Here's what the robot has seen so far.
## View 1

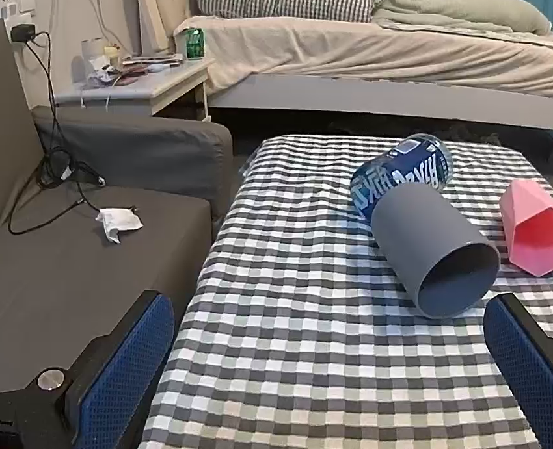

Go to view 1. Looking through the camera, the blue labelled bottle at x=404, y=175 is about 14 in away.
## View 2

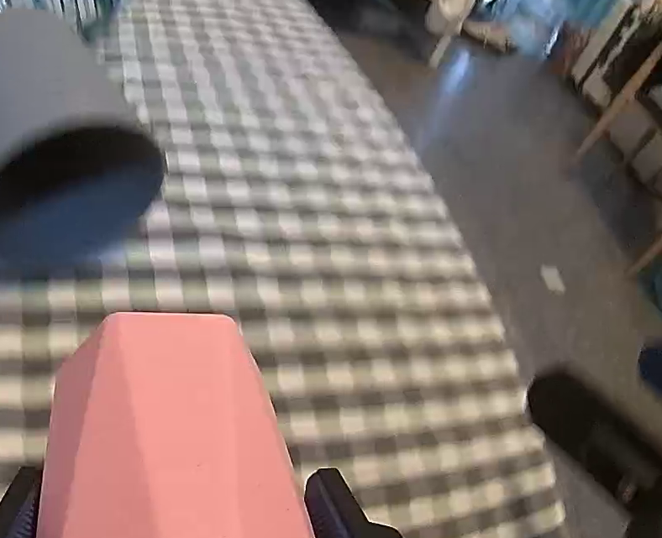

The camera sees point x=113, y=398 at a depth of 4 in.
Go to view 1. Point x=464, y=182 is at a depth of 18 in.
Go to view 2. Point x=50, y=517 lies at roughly 3 in from the camera.
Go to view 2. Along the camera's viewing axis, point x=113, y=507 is 3 in out.
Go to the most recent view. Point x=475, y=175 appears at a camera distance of 54 in.
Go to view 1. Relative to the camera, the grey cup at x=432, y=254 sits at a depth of 10 in.
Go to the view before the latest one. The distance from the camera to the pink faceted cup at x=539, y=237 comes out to 12 in.
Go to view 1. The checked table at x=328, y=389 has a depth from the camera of 9 in.
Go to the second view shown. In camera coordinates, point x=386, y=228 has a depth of 10 in.
